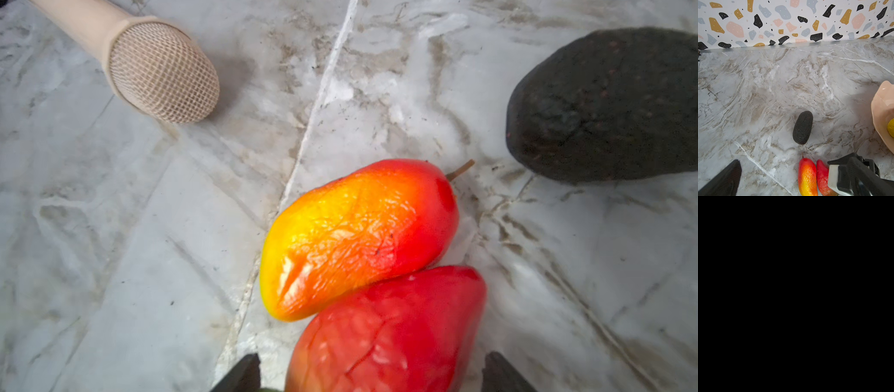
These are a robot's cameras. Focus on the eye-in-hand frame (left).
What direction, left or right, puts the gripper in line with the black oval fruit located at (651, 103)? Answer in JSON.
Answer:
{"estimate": "right"}
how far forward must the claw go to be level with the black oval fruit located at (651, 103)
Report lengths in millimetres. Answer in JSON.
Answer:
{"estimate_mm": 33}
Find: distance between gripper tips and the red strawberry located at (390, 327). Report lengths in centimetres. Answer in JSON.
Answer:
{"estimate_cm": 2.2}
